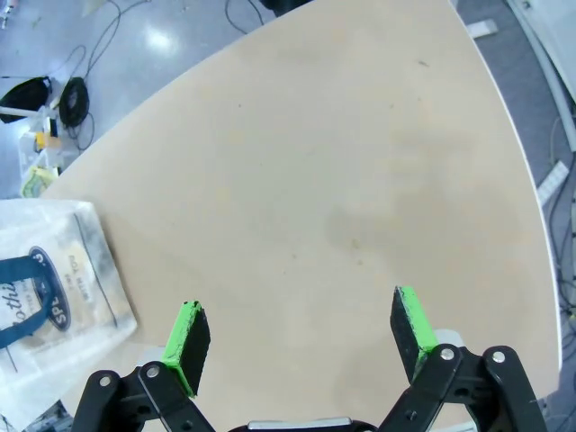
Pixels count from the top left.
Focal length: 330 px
[INFO] the spot at x=409, y=152 vs the spot at x=69, y=397 closest: spot at x=409, y=152
[INFO] estimated depth of the spot at x=383, y=102 (cm): 36.1
[INFO] the spot at x=460, y=329 camera depth (cm): 33.9
[INFO] the spot at x=146, y=13 depth value (cm): 170.9
[INFO] estimated depth of the spot at x=462, y=69 (cm): 32.3
[INFO] the spot at x=517, y=36 camera distance (cm): 103.6
